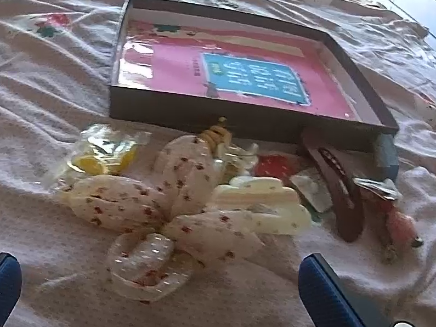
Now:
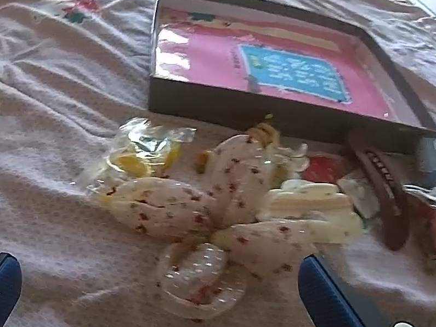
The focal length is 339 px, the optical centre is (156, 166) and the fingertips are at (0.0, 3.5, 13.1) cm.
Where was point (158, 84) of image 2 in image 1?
[118, 92]
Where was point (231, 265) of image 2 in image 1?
[177, 253]
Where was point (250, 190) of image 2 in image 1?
[195, 184]
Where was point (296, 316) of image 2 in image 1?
[246, 302]
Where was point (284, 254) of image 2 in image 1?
[227, 242]
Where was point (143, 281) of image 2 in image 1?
[99, 268]
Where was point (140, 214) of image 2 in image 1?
[95, 208]
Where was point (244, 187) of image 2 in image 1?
[190, 182]
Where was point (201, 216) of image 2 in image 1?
[150, 208]
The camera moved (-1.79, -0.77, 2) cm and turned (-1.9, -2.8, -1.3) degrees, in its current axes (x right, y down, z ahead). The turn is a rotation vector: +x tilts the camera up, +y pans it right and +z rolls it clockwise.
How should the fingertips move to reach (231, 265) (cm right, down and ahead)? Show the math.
Match in image 1: (177, 253)
Lens distortion: too large to triangulate
Estimated depth ≈ 16.2 cm
Right of the camera ≈ 3.8 cm
Down from the camera ≈ 5.0 cm
From the fingertips = (right, down, depth) − fingertips = (3.8, 5.0, 16.2) − (0.0, 3.5, 13.1) = (3.8, 1.5, 3.1) cm
If I closed now, would that point be between the fingertips? no
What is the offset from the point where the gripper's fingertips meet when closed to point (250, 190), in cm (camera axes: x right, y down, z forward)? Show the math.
Match in image 1: (195, 184)
Lens distortion: small
With the camera's turn undone = (195, 184) rotated by (1.9, 2.8, 1.3) degrees = (212, 174)
Disparity in x = 212 − 250 = -38 px
Pixels from centre = 212 − 156 = 56 px
Depth = (focal length × move right − pixels from centre × move ahead) / disparity = (339 × (-1.79) − 56 × 2) / (-38) = (-606.81 − 112) / (-38) = -718.81 / (-38) = 18.9 cm
Right of the camera ≈ 5.4 cm
Down from the camera ≈ 1.4 cm
From the fingertips = (right, down, depth) − fingertips = (5.4, 1.4, 18.9) − (0.0, 3.5, 13.1) = (5.4, -2.1, 5.8) cm
If I closed now, would that point be between the fingertips? no
